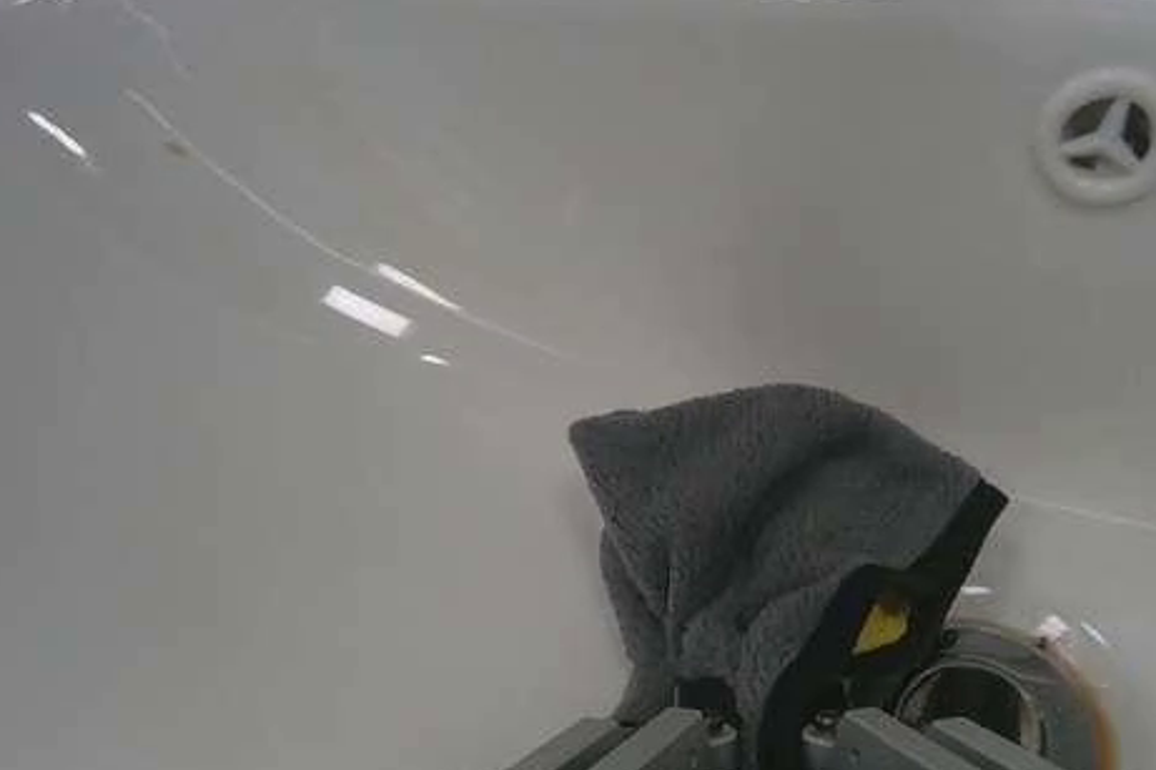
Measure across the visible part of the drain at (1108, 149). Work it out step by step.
Physical size ≈ 2.6 cm
Edge pixels: (1108, 71), (1108, 204)
Size in the image = 204 − 71 = 133 px
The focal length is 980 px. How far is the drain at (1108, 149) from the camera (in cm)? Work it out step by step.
Depth = focal length × physical size ÷ size in the image = 980 × 2.6 ÷ 133 = 19.2 cm
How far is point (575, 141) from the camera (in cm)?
24.3
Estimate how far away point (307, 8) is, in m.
0.25
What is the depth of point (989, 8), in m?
0.19
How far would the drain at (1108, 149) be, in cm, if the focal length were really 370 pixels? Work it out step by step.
Depth = focal length × physical size ÷ size in the image = 370 × 2.6 ÷ 133 = 7.2 cm
